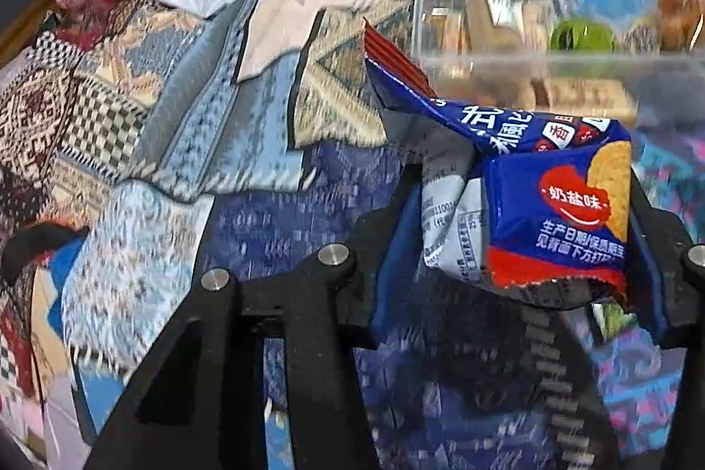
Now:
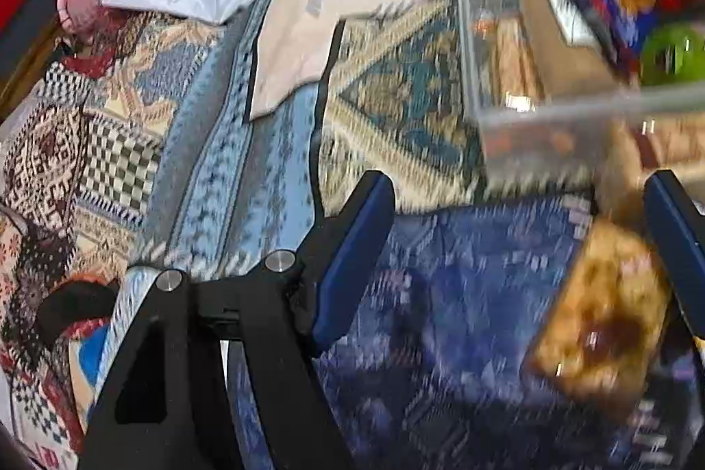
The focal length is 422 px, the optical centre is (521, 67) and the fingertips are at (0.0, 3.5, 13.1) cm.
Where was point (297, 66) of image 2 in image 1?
[284, 38]
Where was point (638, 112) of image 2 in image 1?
[537, 65]
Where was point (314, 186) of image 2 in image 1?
[289, 122]
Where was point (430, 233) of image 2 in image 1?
[377, 161]
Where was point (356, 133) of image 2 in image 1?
[327, 89]
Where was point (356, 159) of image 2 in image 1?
[325, 106]
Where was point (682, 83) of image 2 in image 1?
[577, 51]
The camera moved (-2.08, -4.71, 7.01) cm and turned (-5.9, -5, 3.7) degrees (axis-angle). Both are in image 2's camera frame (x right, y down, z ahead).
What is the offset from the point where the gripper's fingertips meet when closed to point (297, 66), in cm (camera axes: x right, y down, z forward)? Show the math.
Same point in image 1: (284, 38)
Lens distortion: noticeable, but triangulation still works here
Without the rotation = (284, 38) rotated by (5.9, 5, -3.7) degrees = (325, 10)
Disparity in y = 10 - 66 = -56 px
Pixels from centre = 10 - 67 = -57 px
Depth = (focal length * move down - pixels from centre * move ahead) / disparity = (422 * (-4.71) - (-57) * 7.01) / (-56) = (-1987.62 - (-399.57)) / (-56) = -1588.05 / (-56) = 28.4 cm
Right of the camera ≈ -16.7 cm
Down from the camera ≈ -0.1 cm
Offset = (right, down, depth) - fingertips = (-16.7, -0.1, 28.4) - (0.0, 3.5, 13.1) = (-16.7, -3.6, 15.3) cm
Is that point where the fingertips would close? no
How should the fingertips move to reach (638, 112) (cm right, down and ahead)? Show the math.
Same point in image 1: (537, 65)
Lens distortion: small
Without the rotation = (537, 65) rotated by (5.9, 5, -3.7) degrees = (573, 19)
Disparity in y = 19 - 112 = -93 px
Pixels from centre = 19 - 67 = -48 px
Depth = (focal length * move down - pixels from centre * move ahead) / disparity = (422 * (-4.71) - (-48) * 7.01) / (-93) = (-1987.62 - (-336.48)) / (-93) = -1651.14 / (-93) = 17.8 cm
Right of the camera ≈ 5.1 cm
Down from the camera ≈ 1.9 cm
Offset = (right, down, depth) - fingertips = (5.1, 1.9, 17.8) - (0.0, 3.5, 13.1) = (5.1, -1.6, 4.7) cm
Is that point where the fingertips would close? no
